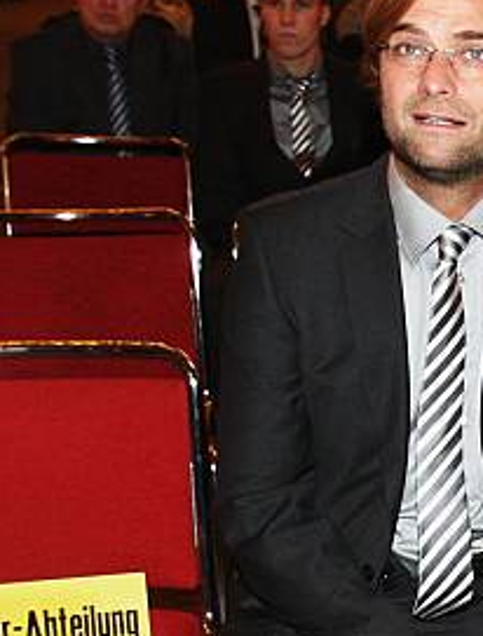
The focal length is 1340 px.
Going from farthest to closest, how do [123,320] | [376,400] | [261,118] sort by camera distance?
[261,118] → [123,320] → [376,400]

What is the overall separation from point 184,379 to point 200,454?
5.1 inches

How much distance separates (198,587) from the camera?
2.26 m

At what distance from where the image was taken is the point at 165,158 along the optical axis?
399 centimetres

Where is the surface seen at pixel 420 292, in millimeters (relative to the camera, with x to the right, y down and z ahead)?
(266, -38, 1996)

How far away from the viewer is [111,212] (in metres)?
3.16

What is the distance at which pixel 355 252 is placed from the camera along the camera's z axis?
197 cm

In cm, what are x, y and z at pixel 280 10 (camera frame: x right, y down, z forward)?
(12, -94, 426)

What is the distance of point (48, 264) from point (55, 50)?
192cm

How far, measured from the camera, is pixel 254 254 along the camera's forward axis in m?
1.97

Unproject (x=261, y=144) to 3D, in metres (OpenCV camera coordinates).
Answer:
(0.06, -0.52, 4.14)

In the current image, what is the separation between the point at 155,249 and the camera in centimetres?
325

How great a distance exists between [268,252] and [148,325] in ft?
4.40

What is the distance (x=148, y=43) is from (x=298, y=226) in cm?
309

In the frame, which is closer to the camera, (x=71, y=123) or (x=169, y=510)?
(x=169, y=510)

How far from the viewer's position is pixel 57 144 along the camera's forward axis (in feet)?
13.7

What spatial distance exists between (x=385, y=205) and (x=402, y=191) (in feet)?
0.11

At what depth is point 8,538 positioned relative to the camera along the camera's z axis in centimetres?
223

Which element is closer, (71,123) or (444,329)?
(444,329)

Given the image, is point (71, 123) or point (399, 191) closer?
point (399, 191)

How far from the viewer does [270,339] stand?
1937 millimetres

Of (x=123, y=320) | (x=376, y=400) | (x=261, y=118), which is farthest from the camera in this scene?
(x=261, y=118)

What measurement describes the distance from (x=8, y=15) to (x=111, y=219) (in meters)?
18.1
